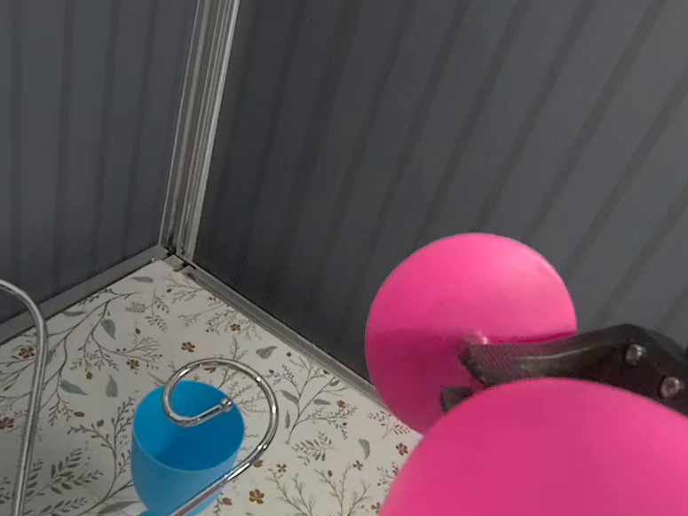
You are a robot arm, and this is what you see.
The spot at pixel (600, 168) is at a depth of 24.3 inches.
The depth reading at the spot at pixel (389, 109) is 27.9 inches.
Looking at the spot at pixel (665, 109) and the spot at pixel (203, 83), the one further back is the spot at pixel (203, 83).
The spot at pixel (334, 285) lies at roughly 33.0 inches from the camera.
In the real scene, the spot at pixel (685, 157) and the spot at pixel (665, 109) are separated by 1.9 inches, point to point.
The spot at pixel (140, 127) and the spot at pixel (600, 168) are 21.5 inches apart.
